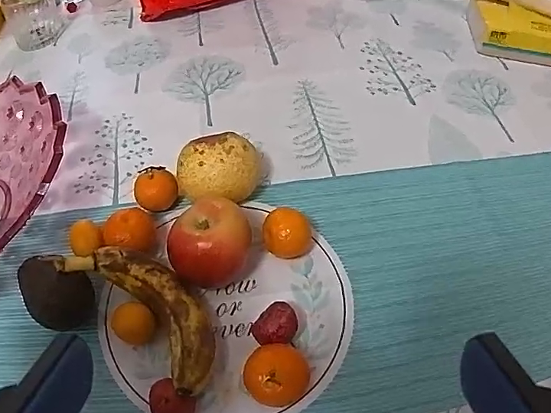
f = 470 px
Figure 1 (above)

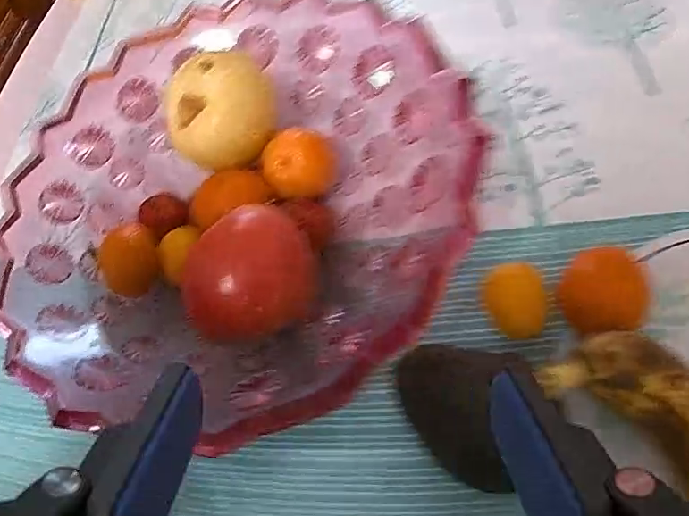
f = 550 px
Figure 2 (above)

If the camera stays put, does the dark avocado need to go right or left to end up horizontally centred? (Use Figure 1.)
right

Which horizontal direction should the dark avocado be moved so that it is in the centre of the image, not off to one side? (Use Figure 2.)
left

